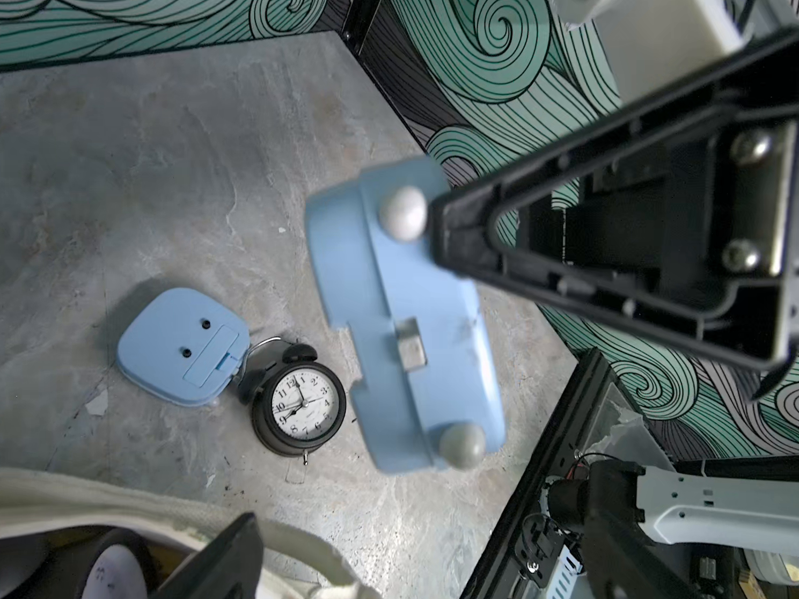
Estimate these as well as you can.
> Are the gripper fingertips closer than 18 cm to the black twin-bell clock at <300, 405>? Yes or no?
No.
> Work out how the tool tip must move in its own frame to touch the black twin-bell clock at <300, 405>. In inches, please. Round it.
Left 5 in / down 6 in / forward 9 in.
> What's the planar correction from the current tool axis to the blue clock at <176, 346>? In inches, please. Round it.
Left 9 in / down 3 in.
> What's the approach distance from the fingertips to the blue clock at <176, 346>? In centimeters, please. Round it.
Around 22 cm.
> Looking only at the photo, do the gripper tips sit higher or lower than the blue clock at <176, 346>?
Lower.
